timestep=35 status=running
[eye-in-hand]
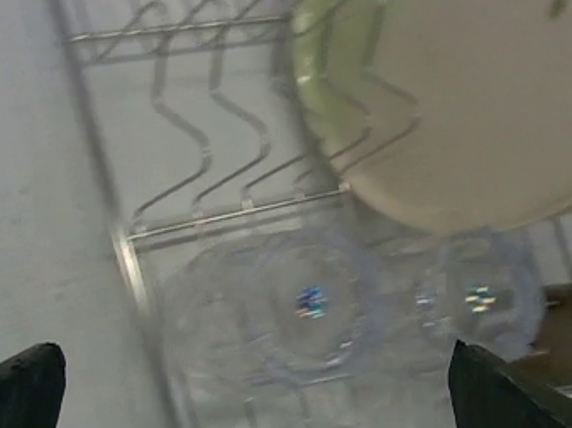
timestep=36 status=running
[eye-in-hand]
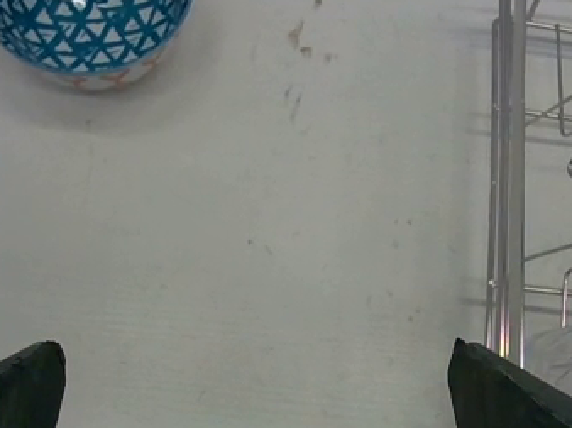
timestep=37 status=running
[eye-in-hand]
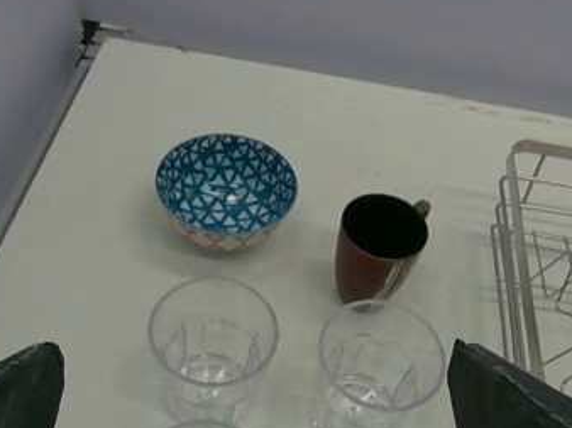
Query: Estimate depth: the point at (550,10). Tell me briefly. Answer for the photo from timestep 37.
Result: Roughly 720 mm from the viewpoint.
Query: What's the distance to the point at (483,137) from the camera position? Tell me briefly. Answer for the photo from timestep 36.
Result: I'd estimate 413 mm.
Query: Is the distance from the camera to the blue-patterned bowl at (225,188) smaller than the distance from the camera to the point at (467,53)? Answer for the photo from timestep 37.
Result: Yes
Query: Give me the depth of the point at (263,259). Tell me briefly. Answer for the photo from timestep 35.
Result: Its depth is about 267 mm.
